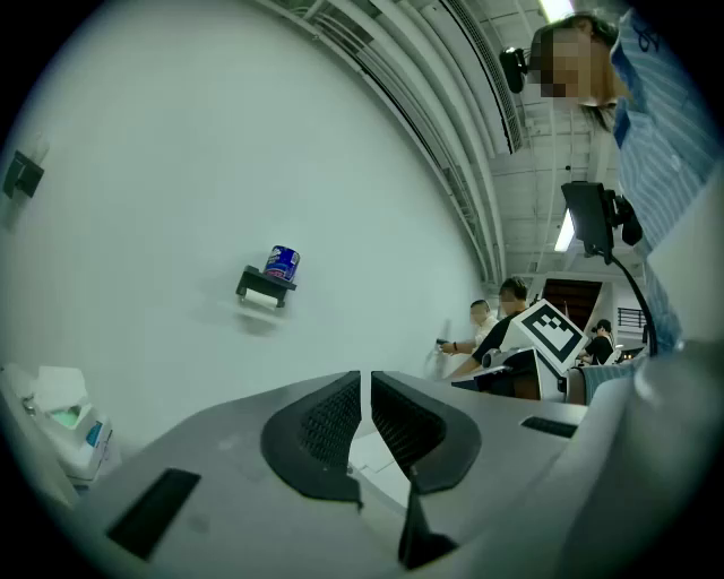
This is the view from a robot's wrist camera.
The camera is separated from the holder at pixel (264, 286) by 56 cm.
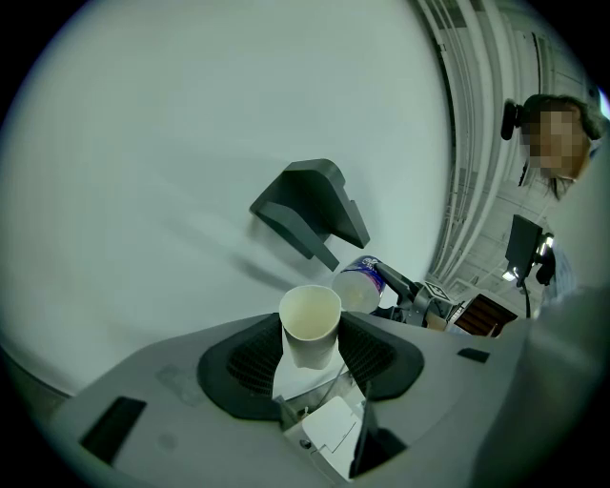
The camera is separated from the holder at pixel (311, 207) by 26 cm.
